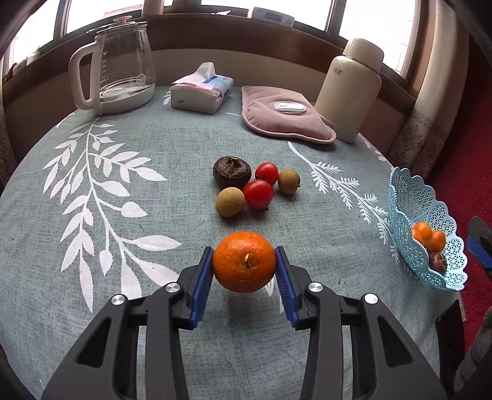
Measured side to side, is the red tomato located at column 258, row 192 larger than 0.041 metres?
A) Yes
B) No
B
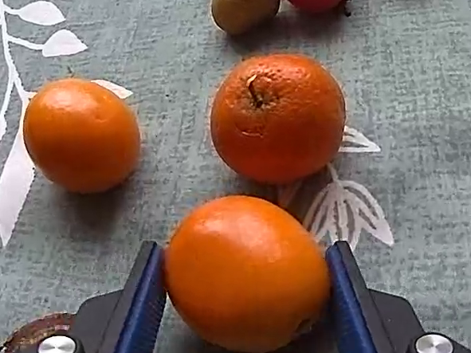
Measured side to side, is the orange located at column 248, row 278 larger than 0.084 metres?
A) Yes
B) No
B
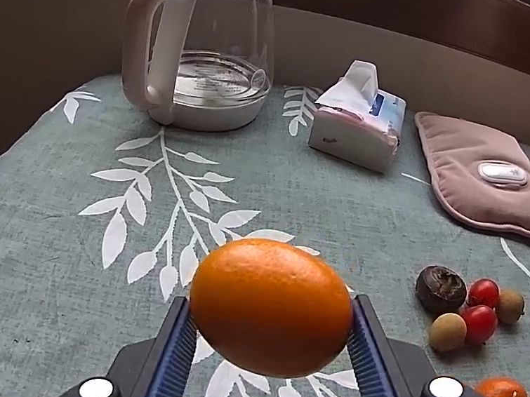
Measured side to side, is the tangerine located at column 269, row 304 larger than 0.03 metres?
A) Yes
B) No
A
